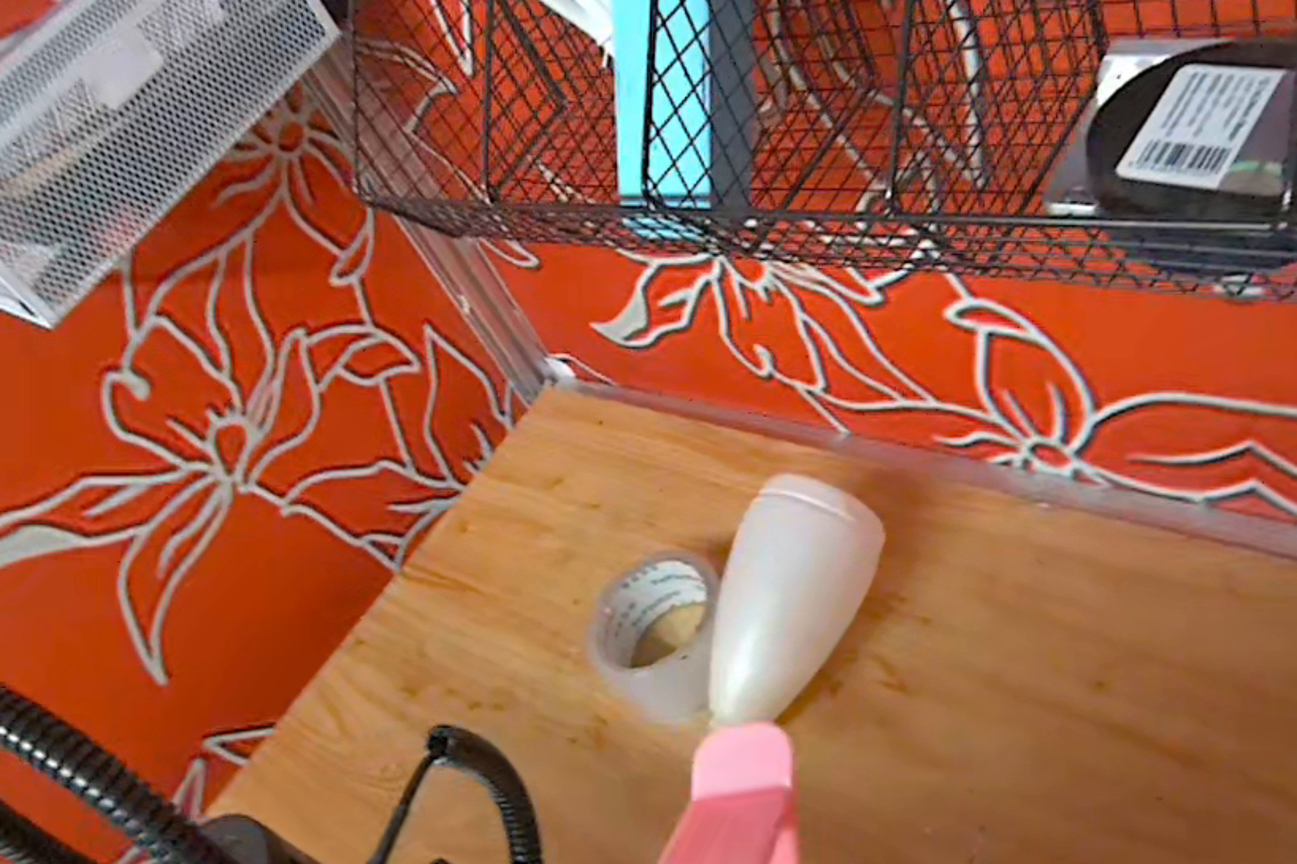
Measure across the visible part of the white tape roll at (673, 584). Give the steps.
True span ≈ 9.9 cm
Edges: (644, 712), (655, 559)
Apparent span = sqrt((655 - 644)^2 + (712 - 559)^2) = 153 px
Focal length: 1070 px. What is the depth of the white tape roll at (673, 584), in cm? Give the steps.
Distance from the camera = focal length * true span / apparent span = 1070 * 9.9 / 153 = 69.2 cm
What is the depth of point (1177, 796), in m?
0.494
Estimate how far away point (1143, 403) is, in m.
0.575
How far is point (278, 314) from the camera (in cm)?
84.1
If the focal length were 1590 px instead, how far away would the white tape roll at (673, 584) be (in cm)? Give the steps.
Distance from the camera = focal length * true span / apparent span = 1590 * 9.9 / 153 = 102.9 cm
